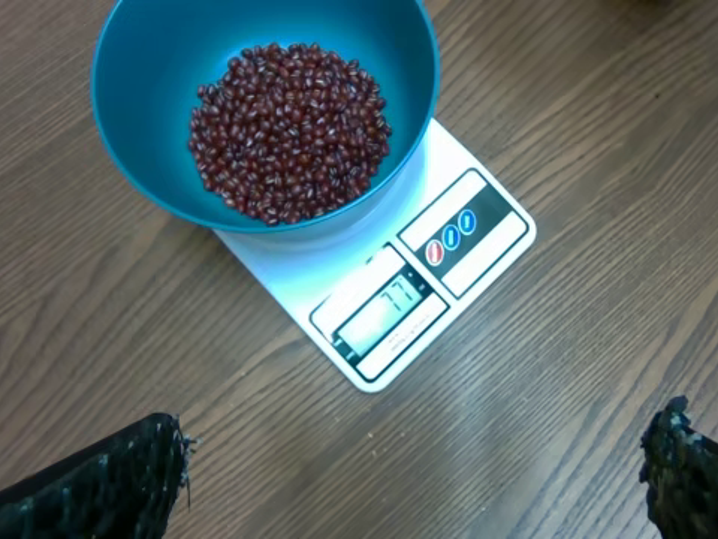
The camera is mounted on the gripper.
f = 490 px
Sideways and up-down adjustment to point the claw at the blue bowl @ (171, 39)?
left 13.9 centimeters; up 7.0 centimeters
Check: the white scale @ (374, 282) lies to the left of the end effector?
yes
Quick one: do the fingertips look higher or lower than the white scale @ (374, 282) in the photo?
lower
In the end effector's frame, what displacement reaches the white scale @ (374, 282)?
left 2.8 centimeters; down 6.5 centimeters; forward 19.3 centimeters
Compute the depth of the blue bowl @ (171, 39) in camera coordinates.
about 26.9 centimeters
